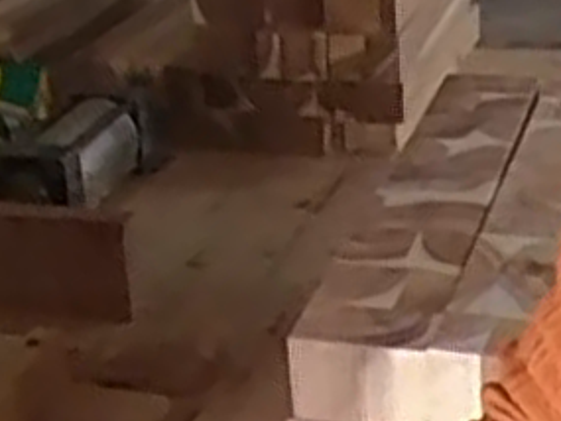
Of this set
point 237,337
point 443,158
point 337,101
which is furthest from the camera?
point 337,101

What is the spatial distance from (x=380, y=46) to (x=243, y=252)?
23.1cm

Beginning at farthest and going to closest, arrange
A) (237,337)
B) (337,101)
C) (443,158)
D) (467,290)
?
(337,101)
(237,337)
(443,158)
(467,290)

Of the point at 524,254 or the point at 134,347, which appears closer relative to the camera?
the point at 524,254

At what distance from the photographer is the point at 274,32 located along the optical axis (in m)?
1.162

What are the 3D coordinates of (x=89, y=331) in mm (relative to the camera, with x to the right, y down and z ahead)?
(-134, 85, 922)

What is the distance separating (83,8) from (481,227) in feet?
2.784

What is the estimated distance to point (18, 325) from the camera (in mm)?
926

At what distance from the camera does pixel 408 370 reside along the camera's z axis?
22.32 inches

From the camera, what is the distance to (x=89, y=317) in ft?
3.083

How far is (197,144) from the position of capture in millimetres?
1180

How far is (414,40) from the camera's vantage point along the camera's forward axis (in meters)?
1.170

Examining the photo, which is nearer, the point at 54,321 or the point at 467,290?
the point at 467,290

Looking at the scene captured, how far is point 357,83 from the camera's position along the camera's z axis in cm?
113.5

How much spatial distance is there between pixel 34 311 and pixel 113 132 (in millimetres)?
226

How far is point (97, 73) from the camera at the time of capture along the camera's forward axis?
1252mm

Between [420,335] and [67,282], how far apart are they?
414 mm

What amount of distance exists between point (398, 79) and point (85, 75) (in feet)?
1.012

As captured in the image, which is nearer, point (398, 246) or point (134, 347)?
point (398, 246)

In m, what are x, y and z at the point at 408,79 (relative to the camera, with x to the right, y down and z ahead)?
(0.114, -0.116, 1.151)

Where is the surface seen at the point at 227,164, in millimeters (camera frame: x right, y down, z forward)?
(-48, -42, 1173)

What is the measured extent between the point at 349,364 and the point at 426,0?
26.90 inches

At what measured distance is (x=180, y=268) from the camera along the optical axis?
1009 millimetres
